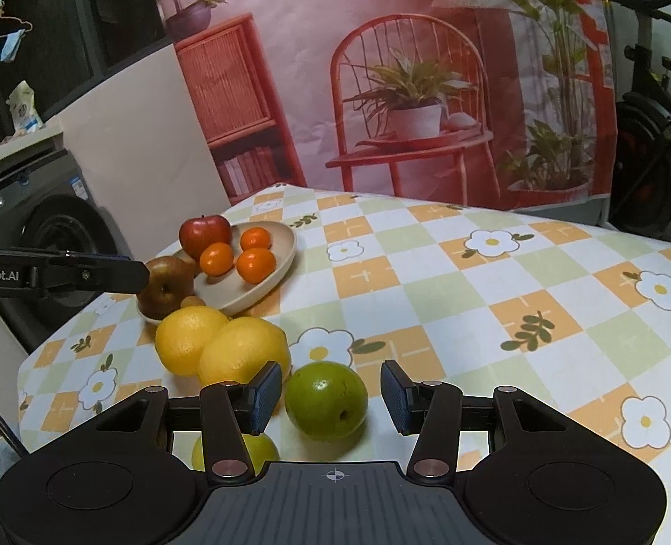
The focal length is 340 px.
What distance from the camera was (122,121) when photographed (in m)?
0.980

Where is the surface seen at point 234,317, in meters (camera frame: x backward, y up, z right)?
(-0.308, -0.041, -0.095)

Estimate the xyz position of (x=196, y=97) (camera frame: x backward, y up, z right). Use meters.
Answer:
(-0.719, 0.437, -0.342)

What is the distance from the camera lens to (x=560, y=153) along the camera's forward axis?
2.741 feet

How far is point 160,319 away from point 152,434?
29.3 cm

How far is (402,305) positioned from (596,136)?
1.045m

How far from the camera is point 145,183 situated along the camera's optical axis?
1111 mm

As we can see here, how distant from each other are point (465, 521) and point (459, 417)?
39 millimetres

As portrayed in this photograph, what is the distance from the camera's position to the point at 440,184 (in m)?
0.886

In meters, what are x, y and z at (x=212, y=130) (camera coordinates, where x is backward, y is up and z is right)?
(-0.769, 0.359, -0.307)

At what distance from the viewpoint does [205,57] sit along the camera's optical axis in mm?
666

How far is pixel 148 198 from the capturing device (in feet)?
3.748

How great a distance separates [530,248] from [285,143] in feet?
2.192

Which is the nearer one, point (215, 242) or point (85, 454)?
point (85, 454)

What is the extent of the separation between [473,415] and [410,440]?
10.5cm

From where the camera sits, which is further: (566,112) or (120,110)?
(120,110)

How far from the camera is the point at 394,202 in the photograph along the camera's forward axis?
1.487 feet

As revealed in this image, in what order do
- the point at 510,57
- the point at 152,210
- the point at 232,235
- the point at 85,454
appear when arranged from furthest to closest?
the point at 152,210 > the point at 510,57 > the point at 232,235 > the point at 85,454

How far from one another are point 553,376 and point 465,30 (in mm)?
858

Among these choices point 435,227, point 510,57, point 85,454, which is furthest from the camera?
point 510,57

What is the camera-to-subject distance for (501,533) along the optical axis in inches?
1.36

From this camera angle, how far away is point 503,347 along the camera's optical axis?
20.8 cm

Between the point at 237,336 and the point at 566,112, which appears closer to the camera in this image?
the point at 237,336
